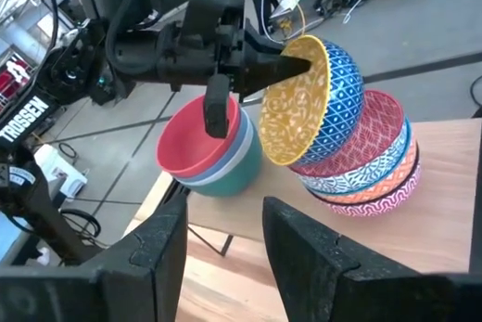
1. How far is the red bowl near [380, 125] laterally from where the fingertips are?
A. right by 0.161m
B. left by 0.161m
A
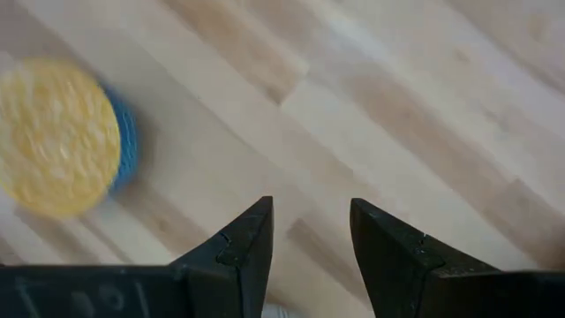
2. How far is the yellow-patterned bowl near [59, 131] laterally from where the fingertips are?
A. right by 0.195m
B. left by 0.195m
B
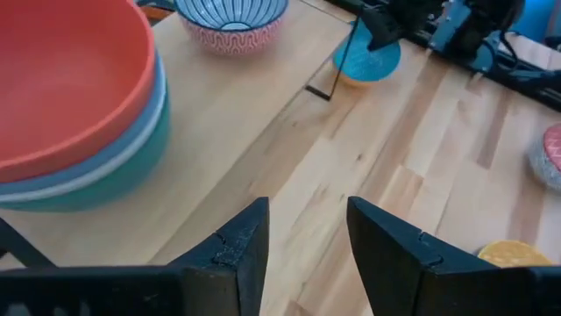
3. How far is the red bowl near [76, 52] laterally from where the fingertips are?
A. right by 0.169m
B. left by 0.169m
B
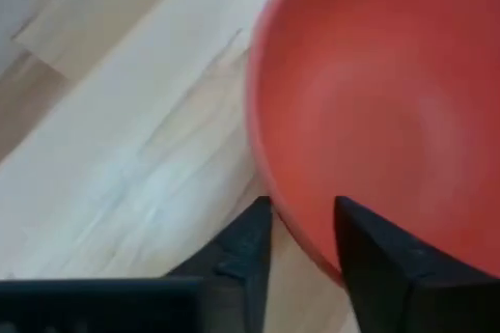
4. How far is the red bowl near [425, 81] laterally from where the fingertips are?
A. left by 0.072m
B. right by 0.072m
B
